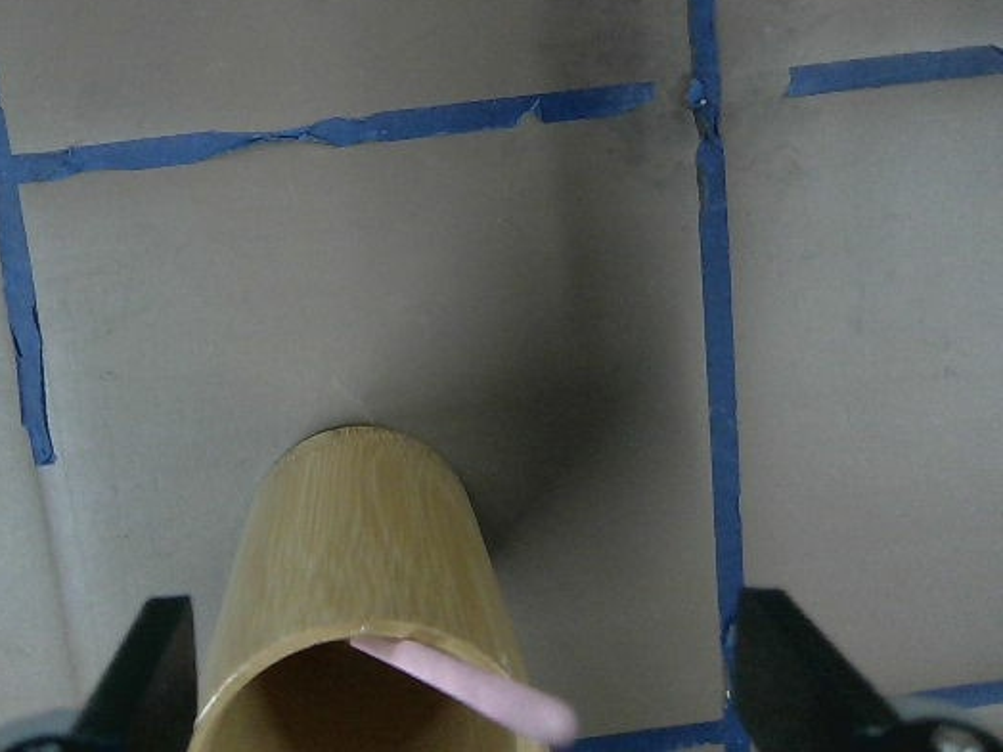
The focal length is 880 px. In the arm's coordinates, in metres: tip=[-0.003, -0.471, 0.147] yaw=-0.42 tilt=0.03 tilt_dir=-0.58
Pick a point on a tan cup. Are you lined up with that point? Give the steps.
Tan cup: at (362, 542)
Where the gripper would land: (417, 417)
Gap right in the picture ≈ -0.018 m
Gap up in the picture ≈ -0.010 m
Picture right, in the arm's axes = (cos(yaw), sin(yaw)) = (cos(-0.42), sin(-0.42)) = (0.913, -0.408)
Picture up, in the arm's axes = (-sin(yaw), cos(yaw)) = (0.408, 0.913)
Move = gap right × picture right + gap up × picture up = -0.018 × (0.913, -0.408) + (-0.010) × (0.408, 0.913) = (-0.021, -0.002) m
Goal = tip + move = (-0.003, -0.471) + (-0.021, -0.002) = (-0.024, -0.473) m
Length of the move = √((-0.021)² + (-0.002)²) = 0.021 m
Lined up (within 0.02 m)? 0.021 ≥ 0.02, so no
